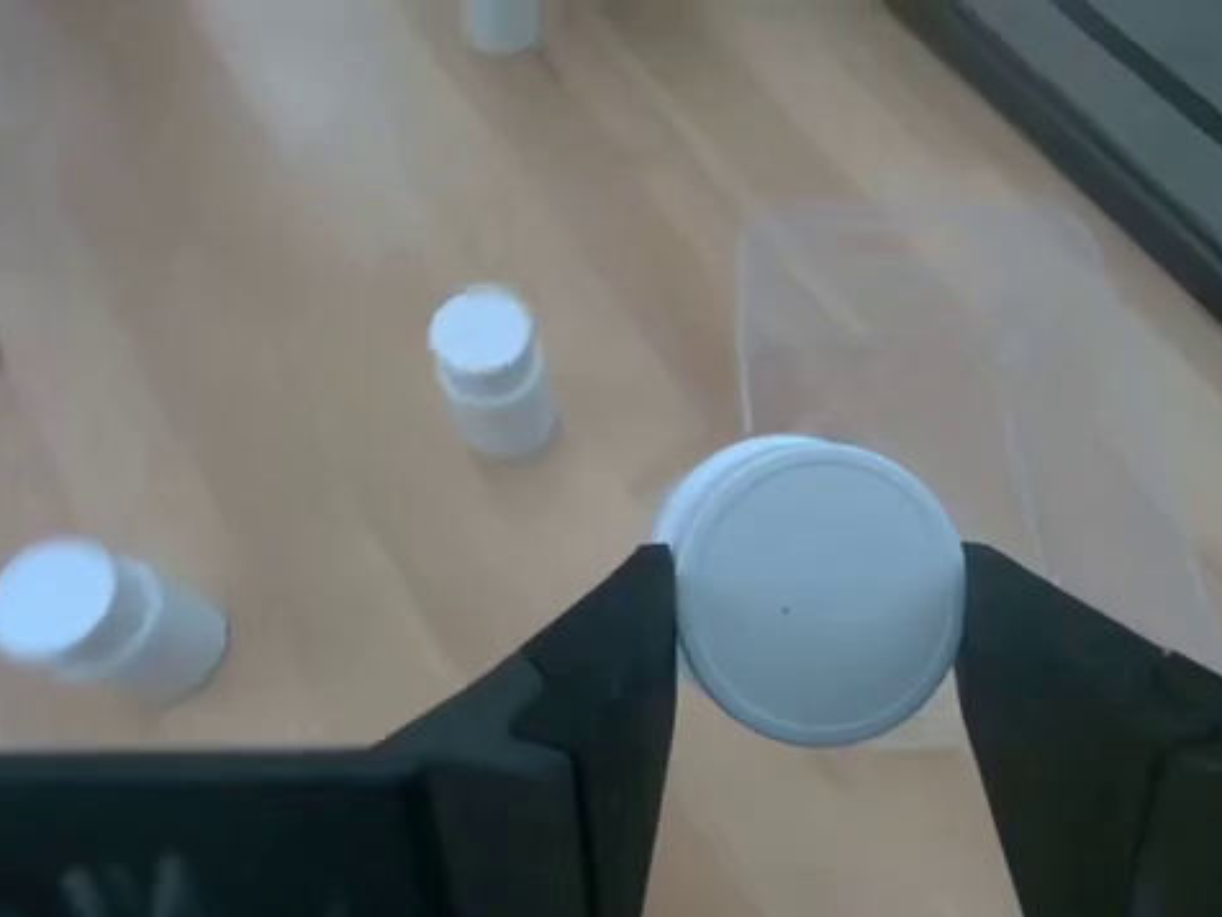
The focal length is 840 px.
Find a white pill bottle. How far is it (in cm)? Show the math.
Pixel: (820, 589)
Endpoints: (782, 435), (854, 743)
Size in pixels = √((854 − 782)² + (743 − 435)²) = 316 px
Actual size ≈ 3.8 cm
Depth = focal length × actual size / size in pixels = 840 × 3.8 / 316 = 10.1 cm
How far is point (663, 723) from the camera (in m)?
0.10
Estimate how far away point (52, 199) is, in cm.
38.3
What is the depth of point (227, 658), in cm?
30.7
